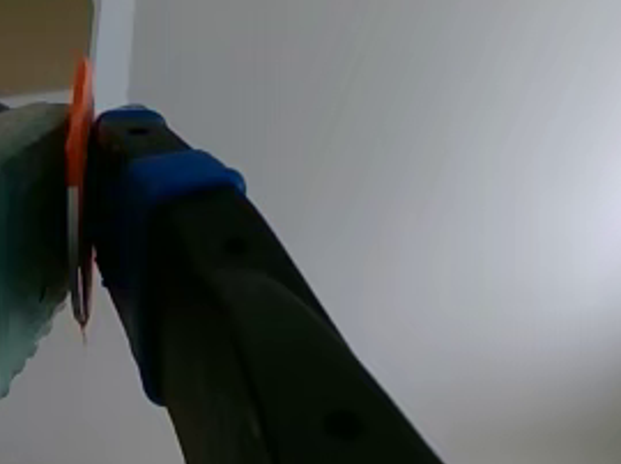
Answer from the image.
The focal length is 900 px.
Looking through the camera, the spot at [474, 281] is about six feet away.
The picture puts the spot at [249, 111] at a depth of four feet.
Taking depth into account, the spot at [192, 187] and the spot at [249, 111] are four feet apart.
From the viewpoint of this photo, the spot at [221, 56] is four feet away.
